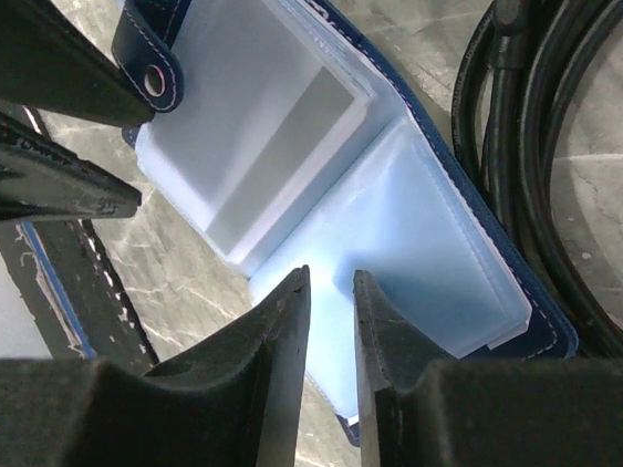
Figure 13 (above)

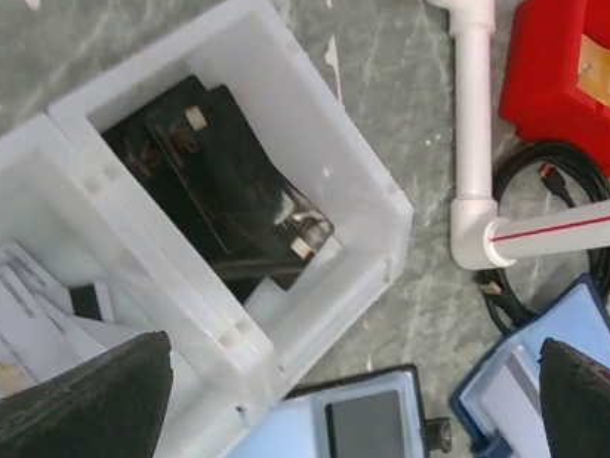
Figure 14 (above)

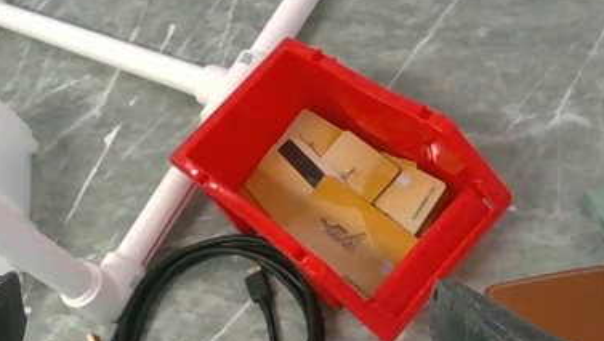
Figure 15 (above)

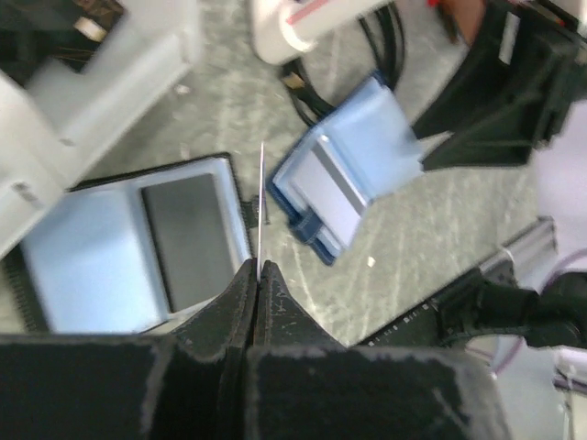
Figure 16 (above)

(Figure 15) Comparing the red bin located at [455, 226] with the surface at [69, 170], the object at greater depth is the surface at [69, 170].
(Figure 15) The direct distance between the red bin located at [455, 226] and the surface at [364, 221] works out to 6.6cm.
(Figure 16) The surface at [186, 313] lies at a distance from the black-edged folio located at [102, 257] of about 6.9cm.
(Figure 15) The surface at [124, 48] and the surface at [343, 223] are 27.4cm apart.
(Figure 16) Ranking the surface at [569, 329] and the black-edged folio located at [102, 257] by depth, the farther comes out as the surface at [569, 329].
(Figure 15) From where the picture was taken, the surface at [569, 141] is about 47.3cm away.
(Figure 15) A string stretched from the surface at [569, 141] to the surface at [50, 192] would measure 41.1cm.
